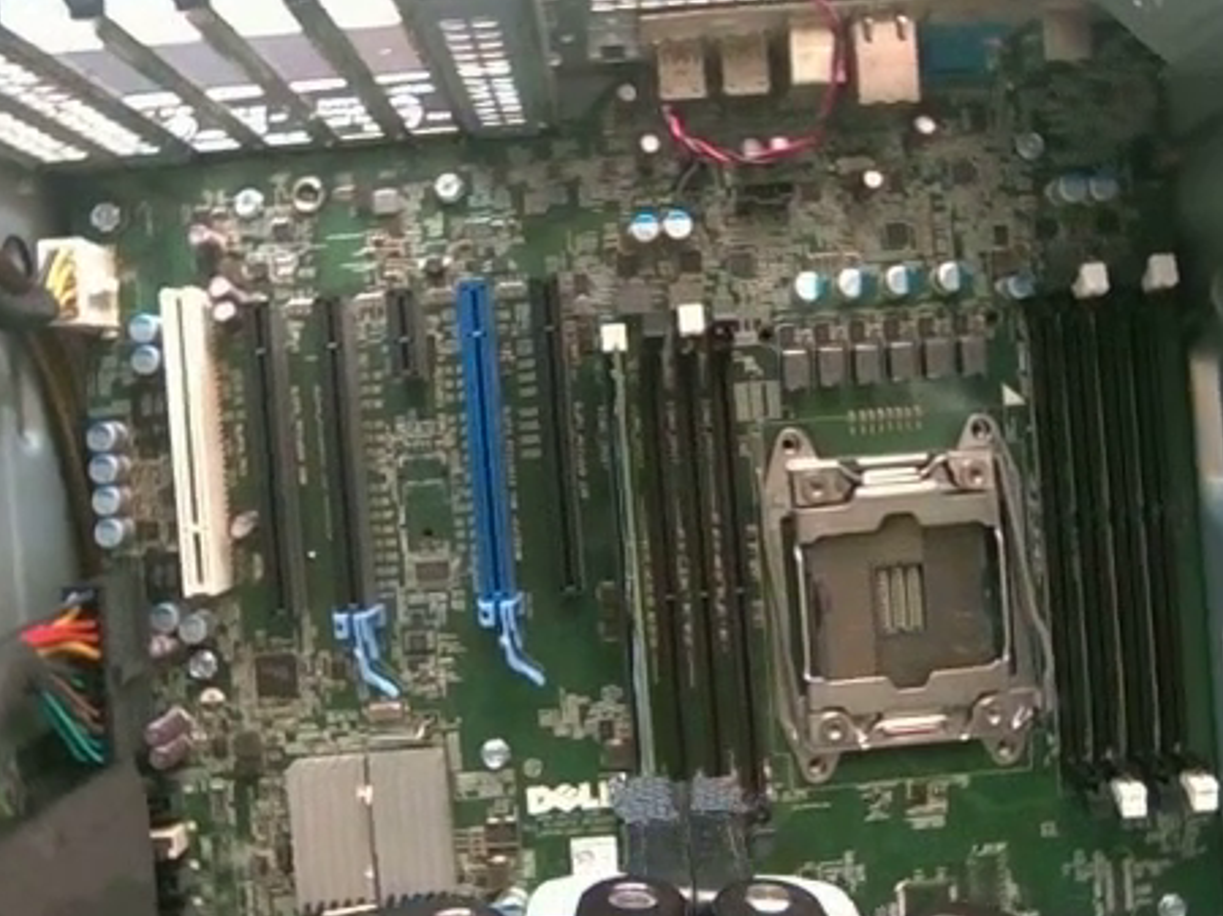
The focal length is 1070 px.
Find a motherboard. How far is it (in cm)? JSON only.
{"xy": [585, 468], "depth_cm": 31.5}
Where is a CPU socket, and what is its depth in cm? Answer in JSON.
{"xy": [906, 648], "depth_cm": 31.3}
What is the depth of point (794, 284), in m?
0.308
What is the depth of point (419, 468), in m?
0.314
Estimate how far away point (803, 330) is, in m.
0.315
